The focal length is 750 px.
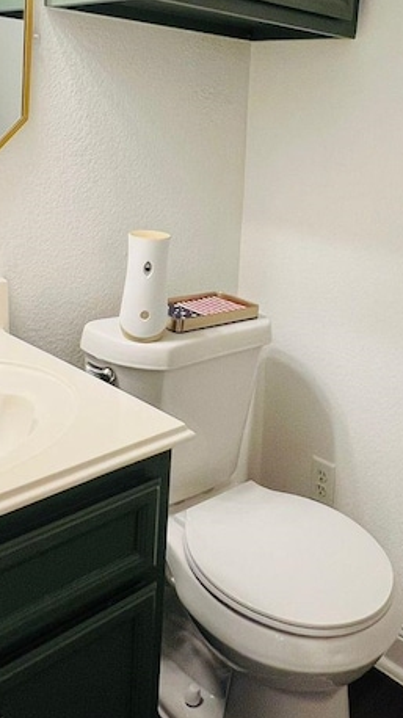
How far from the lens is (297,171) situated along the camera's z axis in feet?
5.77

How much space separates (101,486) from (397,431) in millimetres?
899

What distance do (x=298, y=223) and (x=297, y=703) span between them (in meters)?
0.99

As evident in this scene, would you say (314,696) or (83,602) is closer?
(83,602)

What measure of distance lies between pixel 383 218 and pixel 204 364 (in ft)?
1.67

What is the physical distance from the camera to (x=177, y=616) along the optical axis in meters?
1.87

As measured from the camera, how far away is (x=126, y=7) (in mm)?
1334

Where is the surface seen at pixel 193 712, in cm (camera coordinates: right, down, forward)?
(-1, 70, 169)

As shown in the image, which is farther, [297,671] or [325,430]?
[325,430]

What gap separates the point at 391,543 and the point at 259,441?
43cm

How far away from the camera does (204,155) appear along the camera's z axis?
5.75ft

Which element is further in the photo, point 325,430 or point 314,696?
point 325,430

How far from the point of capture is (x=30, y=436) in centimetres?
108

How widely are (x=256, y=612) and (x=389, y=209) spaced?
85cm

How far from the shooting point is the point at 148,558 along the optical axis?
1.14 meters

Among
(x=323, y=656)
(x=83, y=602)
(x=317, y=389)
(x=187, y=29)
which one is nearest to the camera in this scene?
(x=83, y=602)

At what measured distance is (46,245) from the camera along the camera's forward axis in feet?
4.96

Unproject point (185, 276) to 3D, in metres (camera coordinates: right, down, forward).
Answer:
(-0.04, -0.21, 1.83)

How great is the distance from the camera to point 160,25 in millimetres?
1540

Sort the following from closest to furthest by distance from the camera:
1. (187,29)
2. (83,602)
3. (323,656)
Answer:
(83,602), (323,656), (187,29)

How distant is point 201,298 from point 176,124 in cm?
41

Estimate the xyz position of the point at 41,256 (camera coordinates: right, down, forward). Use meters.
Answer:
(-0.32, -0.22, 1.51)

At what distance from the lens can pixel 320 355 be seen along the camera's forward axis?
6.02 ft
